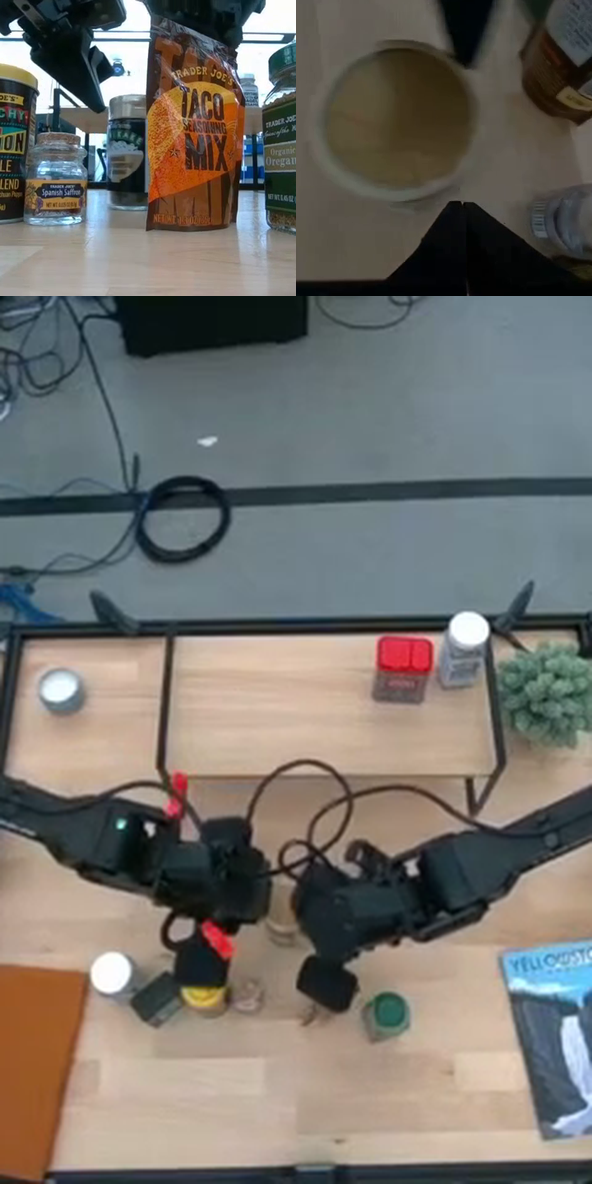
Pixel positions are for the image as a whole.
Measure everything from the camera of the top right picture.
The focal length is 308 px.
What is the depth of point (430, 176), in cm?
10.0
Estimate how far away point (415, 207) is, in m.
0.206
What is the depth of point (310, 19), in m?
0.233
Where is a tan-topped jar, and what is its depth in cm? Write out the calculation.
Pixel: (396, 117)
Endpoints: (366, 196), (430, 45)
Span in the image = √((430 − 366)² + (196 − 45)²) = 164 px
True span ≈ 5.6 cm
Distance = focal length × true span ÷ span in the image = 308 × 5.6 ÷ 164 = 10.5 cm
